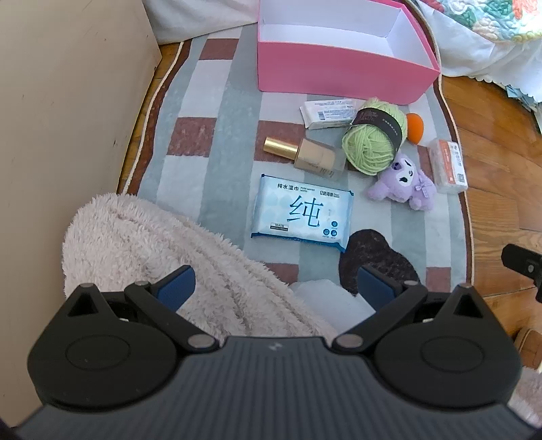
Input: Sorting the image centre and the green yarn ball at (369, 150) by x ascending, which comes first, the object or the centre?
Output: the centre
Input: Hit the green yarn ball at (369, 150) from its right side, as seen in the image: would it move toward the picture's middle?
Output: yes
